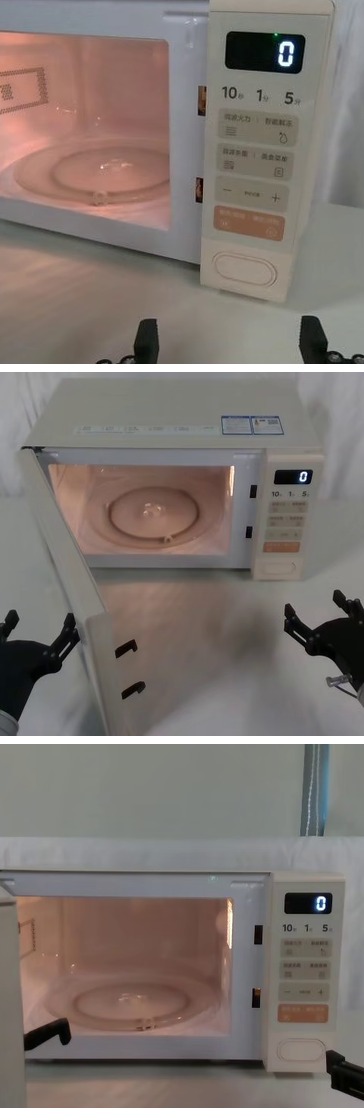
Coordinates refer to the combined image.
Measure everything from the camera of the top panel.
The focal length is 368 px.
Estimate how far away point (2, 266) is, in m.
0.377
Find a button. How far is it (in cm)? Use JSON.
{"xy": [244, 267], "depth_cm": 32.2}
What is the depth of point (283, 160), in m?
0.271
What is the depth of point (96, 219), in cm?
39.0
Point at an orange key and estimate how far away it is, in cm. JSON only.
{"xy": [250, 224], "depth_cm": 30.2}
